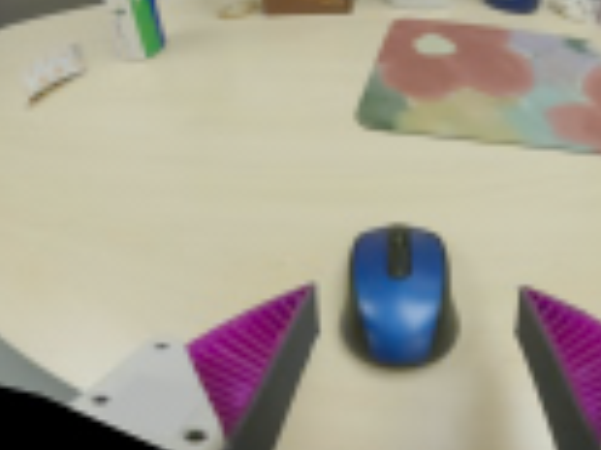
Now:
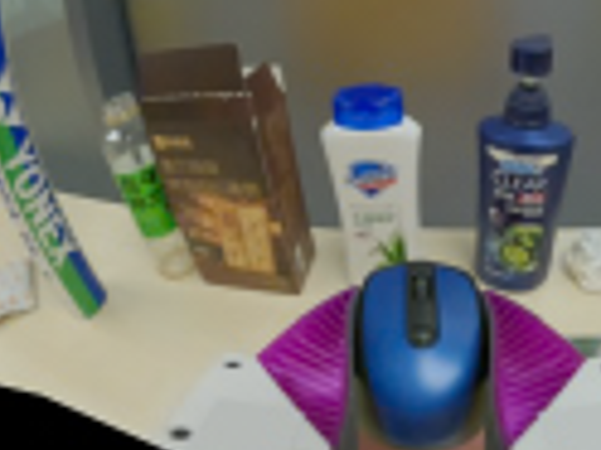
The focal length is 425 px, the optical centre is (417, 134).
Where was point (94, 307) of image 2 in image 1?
[156, 47]
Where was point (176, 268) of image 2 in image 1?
[237, 11]
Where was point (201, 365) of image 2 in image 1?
[272, 57]
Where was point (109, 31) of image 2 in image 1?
out of view
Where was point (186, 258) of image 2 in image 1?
out of view
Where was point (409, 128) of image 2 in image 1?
out of view
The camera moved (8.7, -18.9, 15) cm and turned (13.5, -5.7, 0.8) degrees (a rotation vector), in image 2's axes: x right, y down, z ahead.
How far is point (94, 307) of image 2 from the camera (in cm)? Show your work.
Match in image 1: (156, 47)
Lens distortion: too large to triangulate
Depth by eye: about 34.1 cm
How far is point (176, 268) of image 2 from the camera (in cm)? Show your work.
Match in image 1: (237, 11)
Lens distortion: too large to triangulate
Depth by eye: about 40.3 cm
